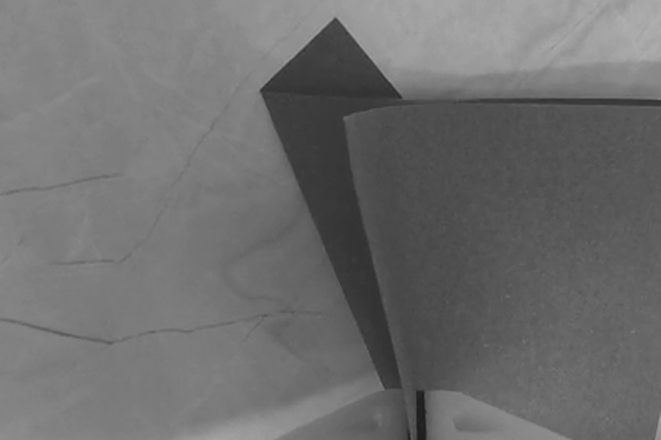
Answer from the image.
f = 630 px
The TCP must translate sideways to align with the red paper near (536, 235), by 2.0 cm to the right.
